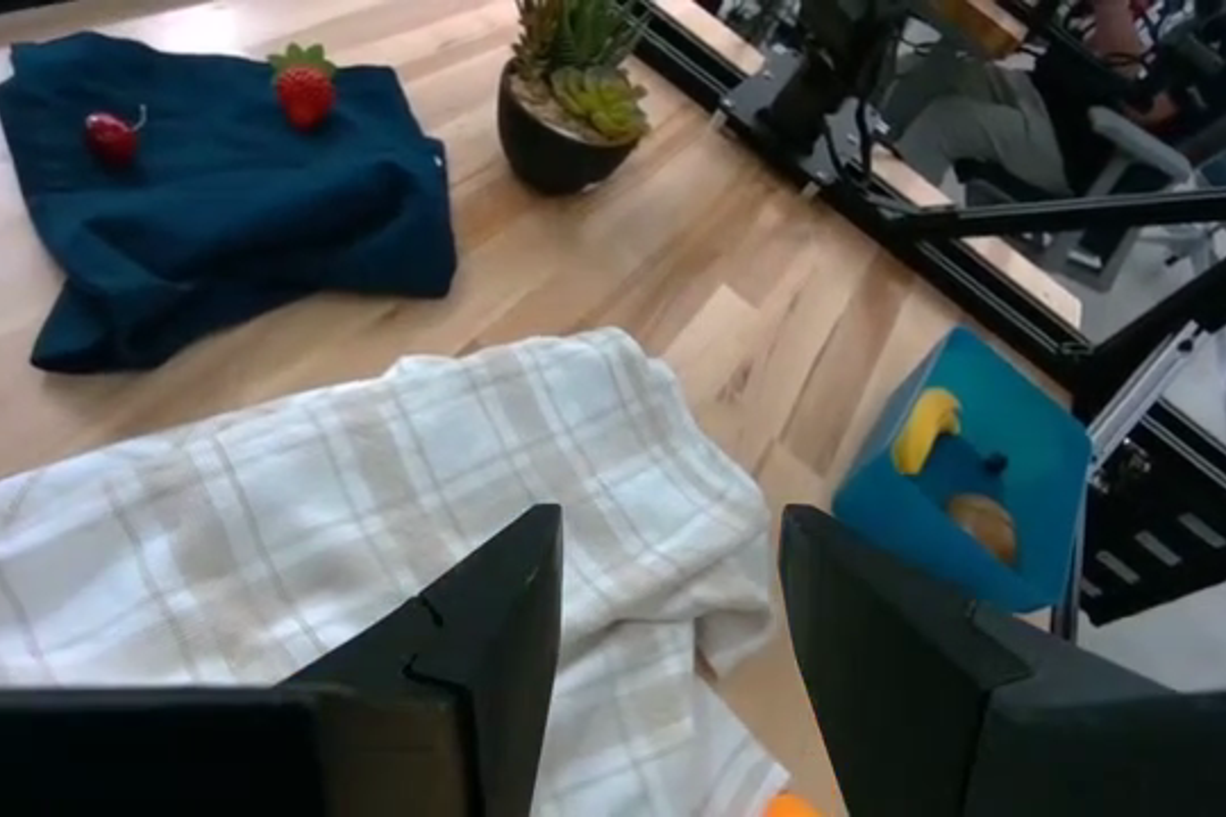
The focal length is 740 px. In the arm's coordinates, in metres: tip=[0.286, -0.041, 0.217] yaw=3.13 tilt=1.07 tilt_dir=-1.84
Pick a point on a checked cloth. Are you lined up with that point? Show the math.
Checked cloth: pixel (187, 557)
Where the gripper would land if lowered straight down: (389, 809)
Error right in the picture ≈ -0.094 m
Error up in the picture ≈ 0.073 m
Picture right, in the arm's axes = (cos(yaw), sin(yaw)) = (cos(3.13), sin(3.13)) = (-1.000, 0.012)
Picture up, in the arm's axes = (-sin(yaw), cos(yaw)) = (-0.012, -1.000)
Move = error right · picture right + error up · picture up = -0.094 · (-1.000, 0.012) + 0.073 · (-0.012, -1.000) = (0.093, -0.074) m
New position = tip + move = (0.286, -0.041) + (0.093, -0.074) = (0.379, -0.115) m
Distance to move = √(0.093² + (-0.074)²) = 0.119 m
Lined up (within 0.02 m)? 0.119 ≥ 0.02, so no
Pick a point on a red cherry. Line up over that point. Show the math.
Red cherry: pixel (110, 135)
Where the gripper would land if lowered straight down: (389, 809)
Error right in the picture ≈ -0.199 m
Error up in the picture ≈ 0.288 m
Picture right, in the arm's axes = (cos(yaw), sin(yaw)) = (cos(3.13), sin(3.13)) = (-1.000, 0.012)
Picture up, in the arm's axes = (-sin(yaw), cos(yaw)) = (-0.012, -1.000)
Move = error right · picture right + error up · picture up = -0.199 · (-1.000, 0.012) + 0.288 · (-0.012, -1.000) = (0.196, -0.290) m
New position = tip + move = (0.286, -0.041) + (0.196, -0.290) = (0.482, -0.331) m
Distance to move = √(0.196² + (-0.290)²) = 0.350 m
Lined up to begin with (within 0.02 m)? 0.350 ≥ 0.02, so no
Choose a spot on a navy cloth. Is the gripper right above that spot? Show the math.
Navy cloth: pixel (257, 214)
Where the gripper would land if lowered straight down: (389, 809)
Error right in the picture ≈ -0.118 m
Error up in the picture ≈ 0.247 m
Picture right, in the arm's axes = (cos(yaw), sin(yaw)) = (cos(3.13), sin(3.13)) = (-1.000, 0.012)
Picture up, in the arm's axes = (-sin(yaw), cos(yaw)) = (-0.012, -1.000)
Move = error right · picture right + error up · picture up = -0.118 · (-1.000, 0.012) + 0.247 · (-0.012, -1.000) = (0.115, -0.248) m
New position = tip + move = (0.286, -0.041) + (0.115, -0.248) = (0.401, -0.289) m
Distance to move = √(0.115² + (-0.248)²) = 0.273 m
Lined up (within 0.02 m)? 0.273 ≥ 0.02, so no
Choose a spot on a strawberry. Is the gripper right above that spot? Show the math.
Strawberry: pixel (303, 66)
Where the gripper would land if lowered straight down: (389, 809)
Error right in the picture ≈ -0.130 m
Error up in the picture ≈ 0.379 m
Picture right, in the arm's axes = (cos(yaw), sin(yaw)) = (cos(3.13), sin(3.13)) = (-1.000, 0.012)
Picture up, in the arm's axes = (-sin(yaw), cos(yaw)) = (-0.012, -1.000)
Move = error right · picture right + error up · picture up = -0.130 · (-1.000, 0.012) + 0.379 · (-0.012, -1.000) = (0.125, -0.381) m
New position = tip + move = (0.286, -0.041) + (0.125, -0.381) = (0.411, -0.422) m
Distance to move = √(0.125² + (-0.381)²) = 0.401 m
Lined up (within 0.02 m)? 0.401 ≥ 0.02, so no
